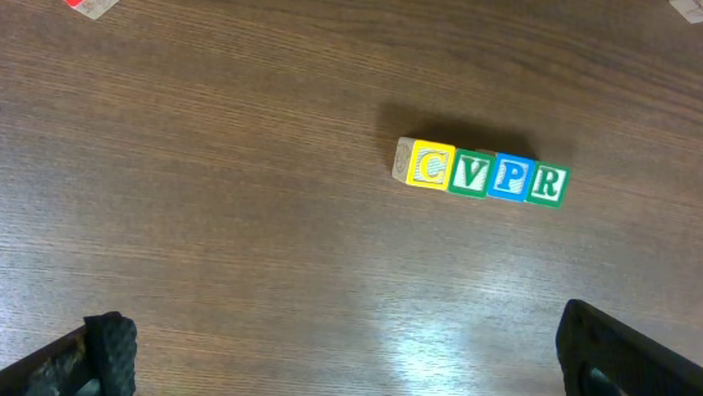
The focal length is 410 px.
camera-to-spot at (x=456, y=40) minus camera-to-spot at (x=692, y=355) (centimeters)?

-11.6

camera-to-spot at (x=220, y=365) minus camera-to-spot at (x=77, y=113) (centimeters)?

5.5

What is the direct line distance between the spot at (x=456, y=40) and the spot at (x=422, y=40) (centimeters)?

2.5

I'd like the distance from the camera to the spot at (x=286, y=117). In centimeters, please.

26.9

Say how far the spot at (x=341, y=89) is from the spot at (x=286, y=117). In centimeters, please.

4.2

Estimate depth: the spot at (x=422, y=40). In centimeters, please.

27.9

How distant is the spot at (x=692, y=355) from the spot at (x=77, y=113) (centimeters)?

55.8

